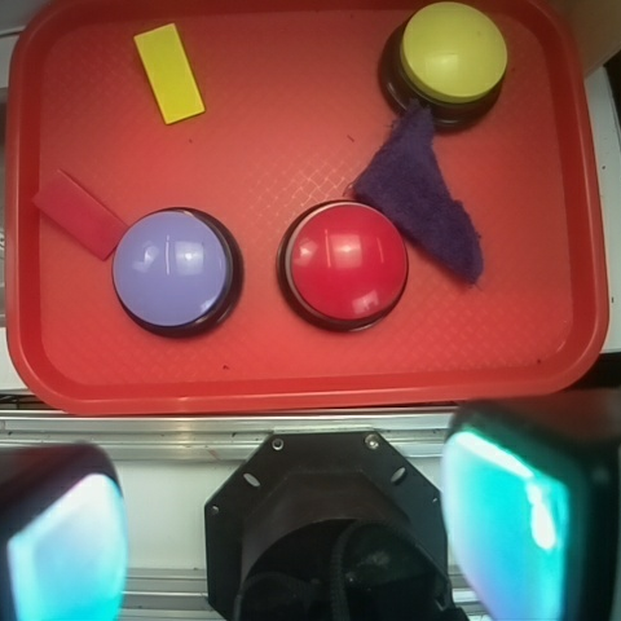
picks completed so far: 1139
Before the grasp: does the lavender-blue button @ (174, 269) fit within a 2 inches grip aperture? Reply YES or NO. NO.
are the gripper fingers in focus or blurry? They're blurry, while the things further away look fairly sharp.
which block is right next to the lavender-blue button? The red block is right next to it, just up and to the left.
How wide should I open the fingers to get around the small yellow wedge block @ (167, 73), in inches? Roughly 1.2 inches.
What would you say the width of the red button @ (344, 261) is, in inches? Roughly 3.3 inches.
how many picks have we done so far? 1139 picks have been completed so far.
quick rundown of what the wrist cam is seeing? A red tray holds three domed buttons in yellow, lavender-blue and red, plus a yellow block, a red block and a piece of purple cloth. The black gripper is at the bottom, with a blurry finger on each side showing a bright cyan glow.
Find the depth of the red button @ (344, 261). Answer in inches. Roughly 10.4 inches.
